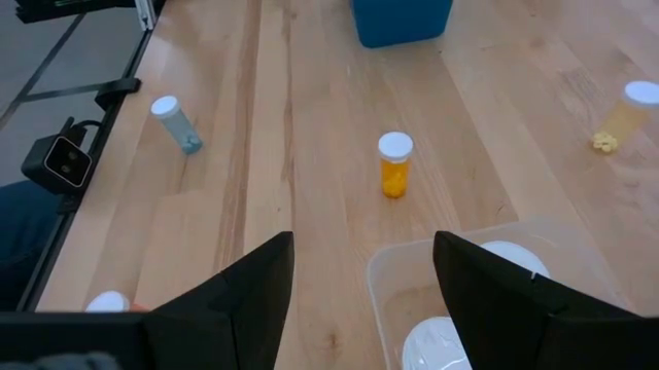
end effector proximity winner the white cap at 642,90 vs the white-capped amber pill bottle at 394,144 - the white-capped amber pill bottle
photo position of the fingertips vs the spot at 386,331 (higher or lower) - higher
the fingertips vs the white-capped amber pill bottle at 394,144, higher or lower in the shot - lower
